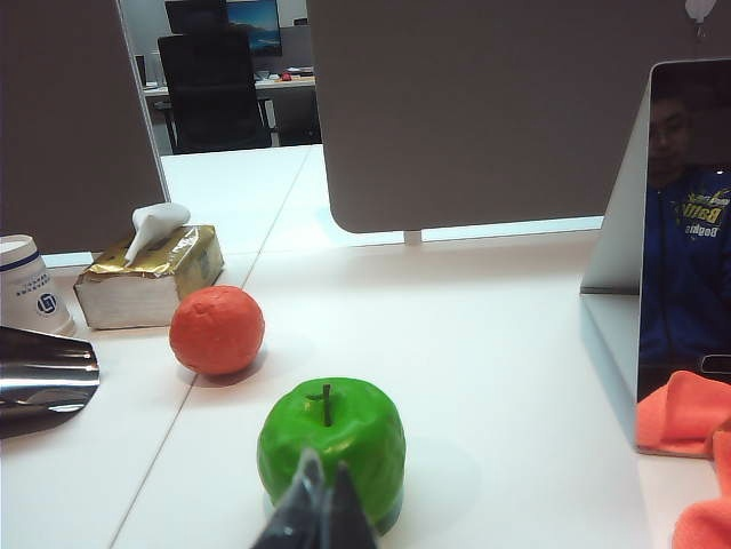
Suppose a depth-based mist overlay is applied to the picture. Which of the green apple or the orange ball would be hidden less by the mist? -> The green apple
Which side of the paper cup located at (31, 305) is the midpoint between the orange ball and the paper cup, right or left? -> Right
Is the paper cup's center x pixel coordinate less than the green apple's? -> Yes
Sweeping your eyes left to right across the picture, which one do you see second, the green apple or the orange ball? -> The green apple
A graduated filter darkens the photo progressively toward its top edge. Which of the green apple or the paper cup gets darkened more? -> The paper cup
Assuming the green apple and the paper cup were identical in real size, which would cover fewer pixels, the paper cup or the green apple? -> The paper cup
